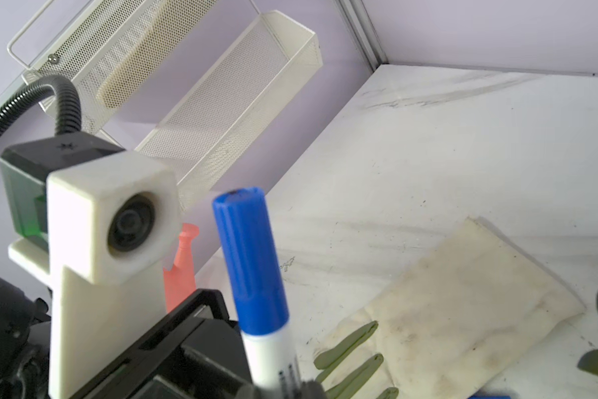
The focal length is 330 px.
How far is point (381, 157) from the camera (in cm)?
53.1
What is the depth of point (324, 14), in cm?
64.0
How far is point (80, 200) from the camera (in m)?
0.089
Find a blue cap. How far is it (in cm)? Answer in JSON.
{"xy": [240, 211], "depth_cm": 7.7}
